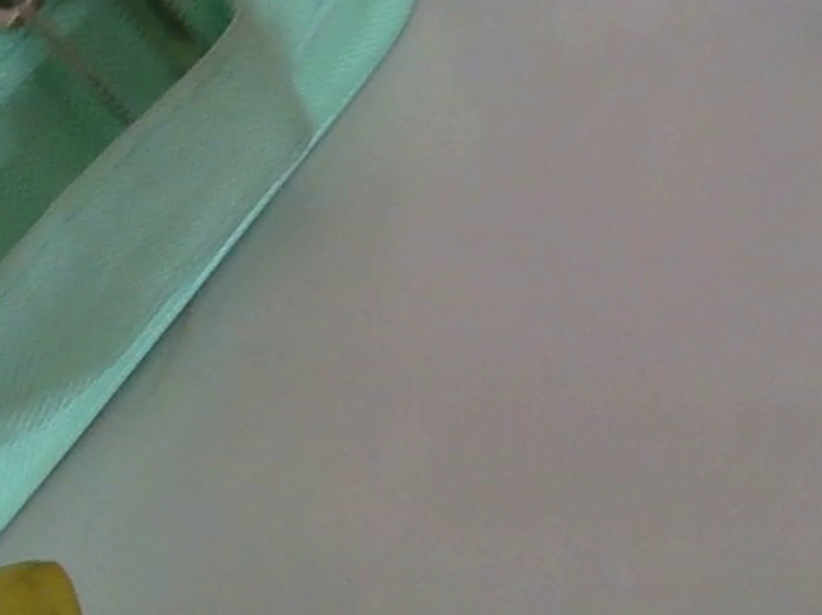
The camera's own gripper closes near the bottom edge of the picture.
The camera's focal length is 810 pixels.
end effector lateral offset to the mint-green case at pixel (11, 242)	8.4cm left.
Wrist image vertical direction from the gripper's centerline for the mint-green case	Up.
